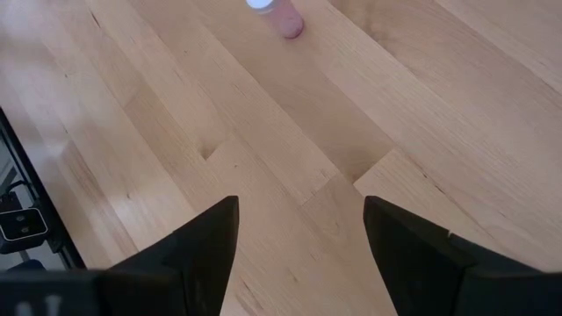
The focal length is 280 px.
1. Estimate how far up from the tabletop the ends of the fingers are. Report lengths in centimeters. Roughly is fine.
I'd estimate 13 centimeters.
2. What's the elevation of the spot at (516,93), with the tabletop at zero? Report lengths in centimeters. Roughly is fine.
It's 0 centimeters up.
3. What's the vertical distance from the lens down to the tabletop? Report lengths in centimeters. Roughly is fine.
It's 24 centimeters up.
